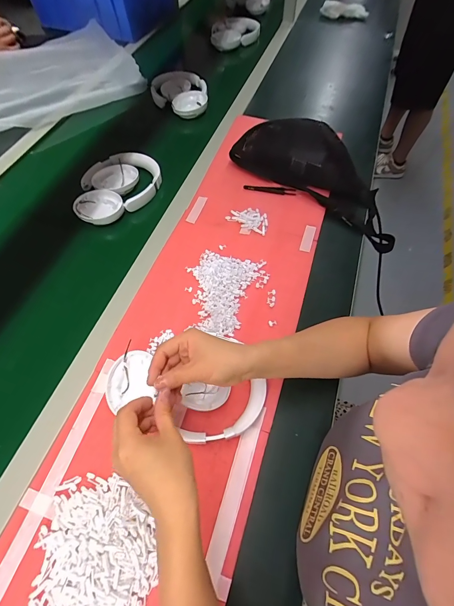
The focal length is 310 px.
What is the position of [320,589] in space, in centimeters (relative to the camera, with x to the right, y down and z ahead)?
(7.4, 22.7, 24.7)

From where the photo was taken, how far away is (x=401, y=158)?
1725 millimetres

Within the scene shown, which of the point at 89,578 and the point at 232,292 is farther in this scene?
the point at 232,292

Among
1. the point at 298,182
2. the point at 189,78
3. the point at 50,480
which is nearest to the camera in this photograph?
the point at 50,480

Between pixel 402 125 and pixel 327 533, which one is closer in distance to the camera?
pixel 327 533

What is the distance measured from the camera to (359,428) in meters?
0.305

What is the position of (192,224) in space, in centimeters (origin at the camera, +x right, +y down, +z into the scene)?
(-7.0, -15.6, 62.1)

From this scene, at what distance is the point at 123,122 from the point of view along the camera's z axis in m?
0.911

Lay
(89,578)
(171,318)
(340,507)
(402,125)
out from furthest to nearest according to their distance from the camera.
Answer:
1. (402,125)
2. (171,318)
3. (89,578)
4. (340,507)

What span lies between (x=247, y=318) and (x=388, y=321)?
0.205 meters

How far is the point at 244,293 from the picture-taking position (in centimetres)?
53.2

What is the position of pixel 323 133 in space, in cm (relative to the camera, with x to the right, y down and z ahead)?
(20.9, -36.6, 67.2)

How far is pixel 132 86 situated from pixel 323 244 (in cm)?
81.6

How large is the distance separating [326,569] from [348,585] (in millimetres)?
26

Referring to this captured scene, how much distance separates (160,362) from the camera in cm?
34.6

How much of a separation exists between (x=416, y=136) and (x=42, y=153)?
65.63 inches

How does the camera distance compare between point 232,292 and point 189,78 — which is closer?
point 232,292

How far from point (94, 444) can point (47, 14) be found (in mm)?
1522

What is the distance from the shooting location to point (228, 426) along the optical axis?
42.2cm

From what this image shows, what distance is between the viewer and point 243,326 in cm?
50.0

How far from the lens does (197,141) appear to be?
950mm

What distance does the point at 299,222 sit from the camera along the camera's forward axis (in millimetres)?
618

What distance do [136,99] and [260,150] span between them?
1.479ft
